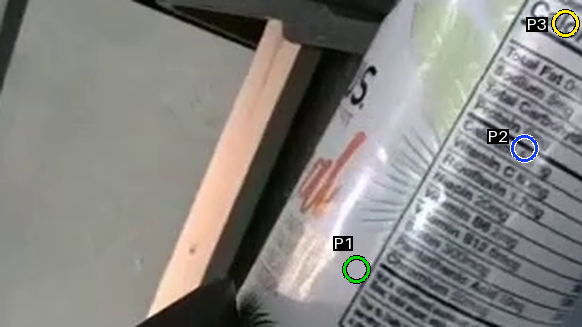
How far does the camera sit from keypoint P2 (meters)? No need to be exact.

0.08 meters

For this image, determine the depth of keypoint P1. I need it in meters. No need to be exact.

0.09 meters

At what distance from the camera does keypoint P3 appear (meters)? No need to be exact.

0.08 meters

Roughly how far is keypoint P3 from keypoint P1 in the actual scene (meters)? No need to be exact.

0.04 meters

